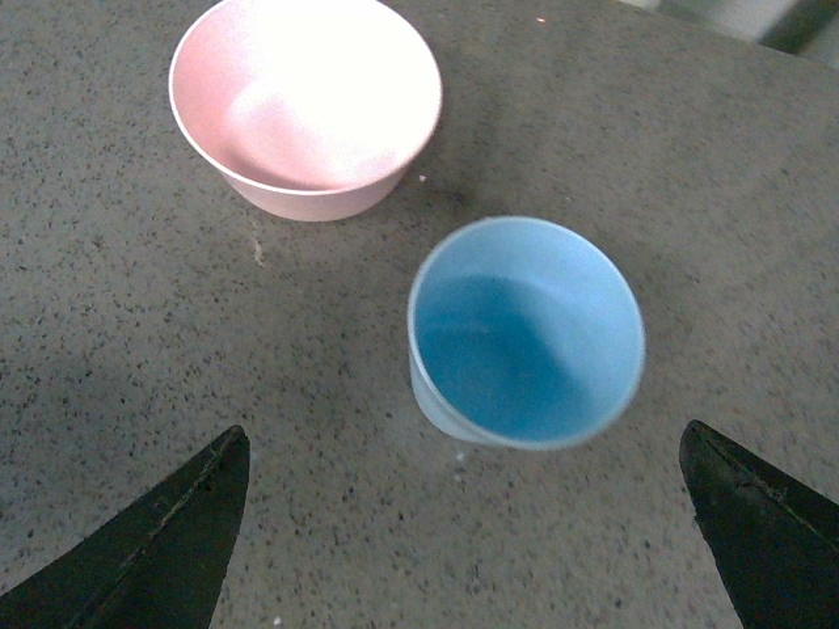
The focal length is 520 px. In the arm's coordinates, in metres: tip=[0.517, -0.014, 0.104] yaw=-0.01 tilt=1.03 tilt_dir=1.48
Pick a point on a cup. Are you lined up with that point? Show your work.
Cup: pixel (500, 387)
Going straight down, the gripper lands at: (389, 522)
Gap right in the image: about 0.045 m
Gap up in the image: about 0.057 m
Image right, in the arm's axes = (cos(yaw), sin(yaw)) = (cos(-0.01), sin(-0.01)) = (1.000, -0.010)
Image up, in the arm's axes = (-sin(yaw), cos(yaw)) = (0.010, 1.000)
Move = gap right * image right + gap up * image up = 0.045 * (1.000, -0.010) + 0.057 * (0.010, 1.000) = (0.046, 0.057) m
Target = tip + move = (0.517, -0.014) + (0.046, 0.057) = (0.563, 0.043) m
Distance to move = sqrt(0.046^2 + 0.057^2) = 0.073 m
Lined up (within 0.02 m)? 0.073 >= 0.02, so no
